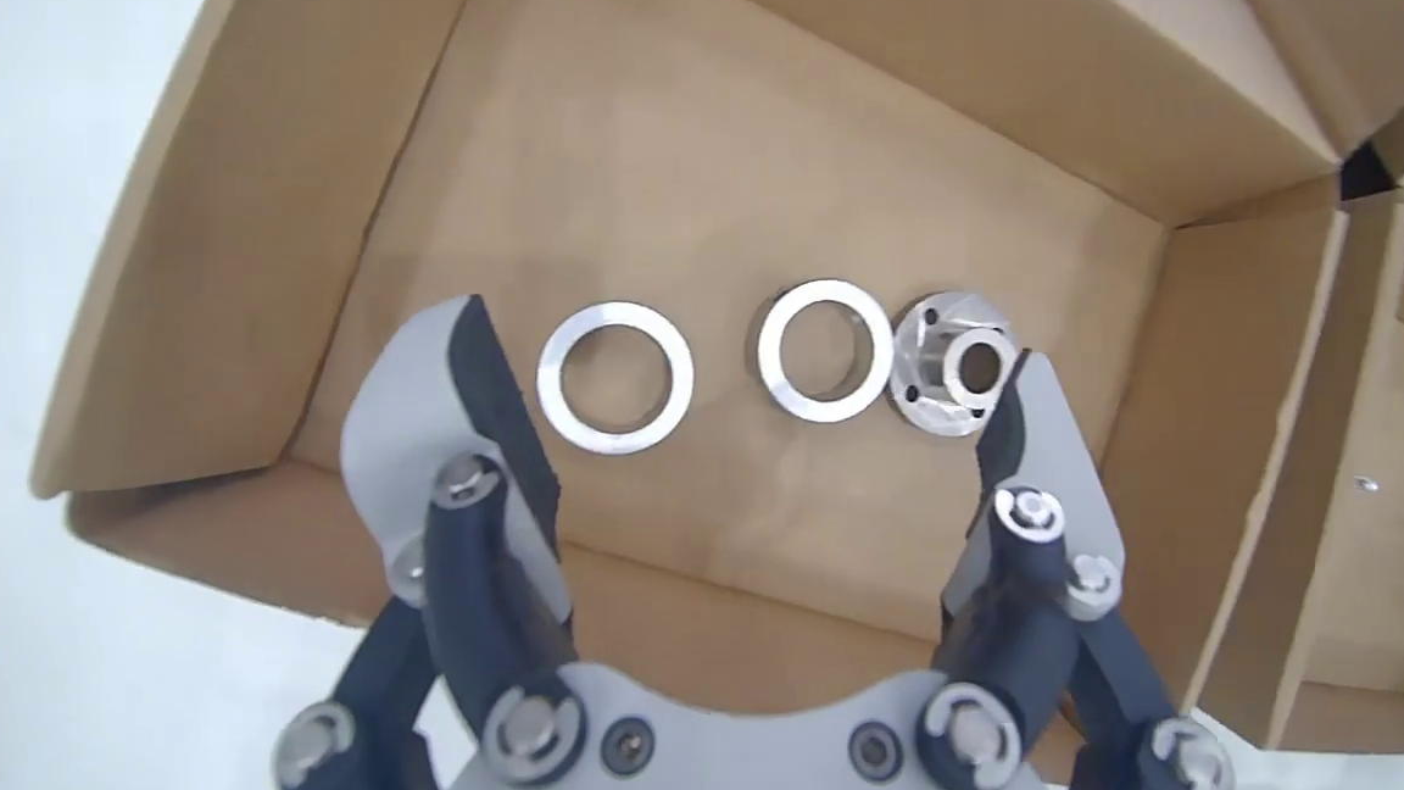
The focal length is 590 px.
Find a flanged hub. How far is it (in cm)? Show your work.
Location: (921, 396)
Edge pixels: (915, 425), (979, 298)
Span in pixels = √((979 − 915)² + (425 − 298)²) = 142 px
True span ≈ 5.5 cm
Depth = focal length × true span / span in pixels = 590 × 5.5 / 142 = 22.9 cm
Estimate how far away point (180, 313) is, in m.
0.124
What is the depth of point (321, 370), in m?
0.176
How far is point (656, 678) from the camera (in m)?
0.151
